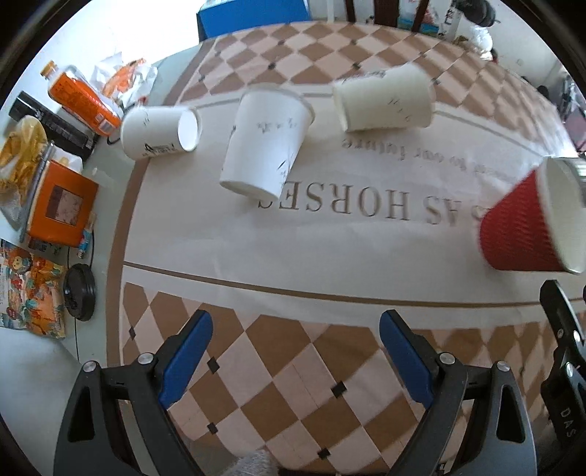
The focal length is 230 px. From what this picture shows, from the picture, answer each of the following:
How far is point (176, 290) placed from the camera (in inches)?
8.31

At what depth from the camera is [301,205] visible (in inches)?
8.14

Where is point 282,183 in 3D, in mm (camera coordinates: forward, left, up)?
(181, 10, 53)

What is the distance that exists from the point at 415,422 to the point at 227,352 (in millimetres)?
205

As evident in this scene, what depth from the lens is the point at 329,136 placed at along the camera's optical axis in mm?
217

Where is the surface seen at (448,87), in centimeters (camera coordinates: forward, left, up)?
(20.9, -23.0, 23.8)

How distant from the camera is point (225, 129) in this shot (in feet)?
0.786

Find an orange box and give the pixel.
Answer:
[60, 206]

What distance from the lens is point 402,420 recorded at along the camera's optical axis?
0.153 meters

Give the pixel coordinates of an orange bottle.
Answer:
(82, 98)

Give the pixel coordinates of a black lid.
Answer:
[79,292]

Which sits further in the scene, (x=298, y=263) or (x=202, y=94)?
(x=202, y=94)

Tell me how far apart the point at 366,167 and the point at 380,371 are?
0.632ft

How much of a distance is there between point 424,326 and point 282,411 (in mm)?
155

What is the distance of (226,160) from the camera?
0.170m

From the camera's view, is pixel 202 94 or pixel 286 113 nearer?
pixel 286 113

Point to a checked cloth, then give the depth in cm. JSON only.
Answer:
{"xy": [293, 384], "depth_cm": 17.8}

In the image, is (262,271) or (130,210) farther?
(130,210)

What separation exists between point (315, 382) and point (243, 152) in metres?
0.204

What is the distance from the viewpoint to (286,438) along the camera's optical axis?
0.166 meters

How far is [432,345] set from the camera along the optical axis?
165 millimetres
